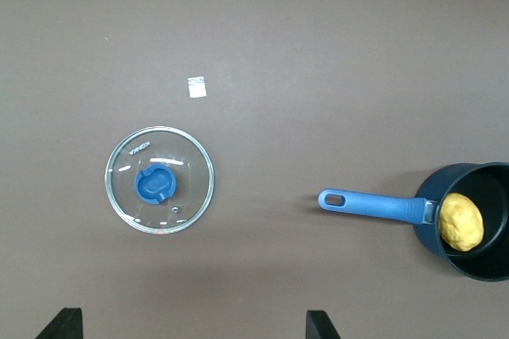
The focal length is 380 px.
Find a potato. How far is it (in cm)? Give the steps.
Pixel: (462, 221)
Edges: (461, 194), (461, 251)
Size in pixels = 251 - 194 = 57 px
Physical size ~ 8.5 cm
Distance = focal length * physical size / size in pixels = 380 * 8.5 / 57 = 56.7 cm
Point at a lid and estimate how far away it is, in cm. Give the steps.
Pixel: (188, 164)
Edges: (105, 180), (213, 180)
Size in pixels = 213 - 105 = 108 px
Physical size ~ 17.3 cm
Distance = focal length * physical size / size in pixels = 380 * 17.3 / 108 = 60.9 cm
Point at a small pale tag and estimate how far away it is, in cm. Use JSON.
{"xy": [195, 86], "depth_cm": 59.0}
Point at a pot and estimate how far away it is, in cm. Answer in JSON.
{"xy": [490, 269], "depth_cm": 56.0}
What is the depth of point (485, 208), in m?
0.59
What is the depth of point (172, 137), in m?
0.60
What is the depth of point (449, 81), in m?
0.59
